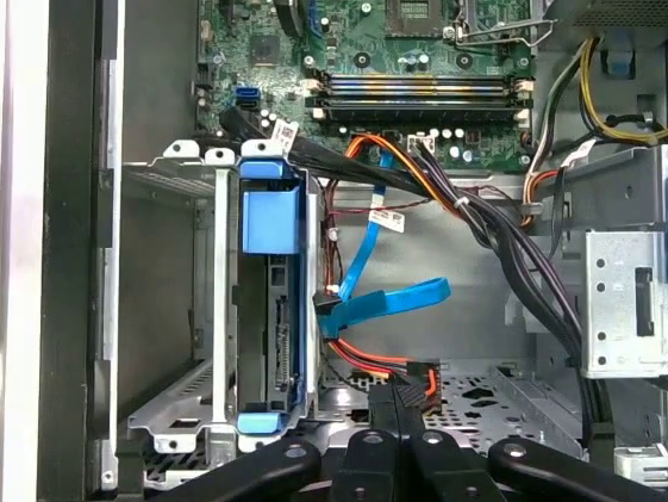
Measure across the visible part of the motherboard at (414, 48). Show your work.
Real size ≈ 24.2 cm
Endpoints: (200, 41), (531, 53)
Size in the image = √((531 − 200)² + (53 − 41)²) = 331 px
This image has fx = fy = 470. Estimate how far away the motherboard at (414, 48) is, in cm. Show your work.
Distance from the camera = focal length × real size ÷ size in the image = 470 × 24.2 ÷ 331 = 34.4 cm
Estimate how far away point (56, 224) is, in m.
0.181
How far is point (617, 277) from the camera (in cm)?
19.5
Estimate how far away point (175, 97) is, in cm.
29.4
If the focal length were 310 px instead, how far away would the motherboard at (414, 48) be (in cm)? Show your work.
Distance from the camera = focal length × real size ÷ size in the image = 310 × 24.2 ÷ 331 = 22.7 cm
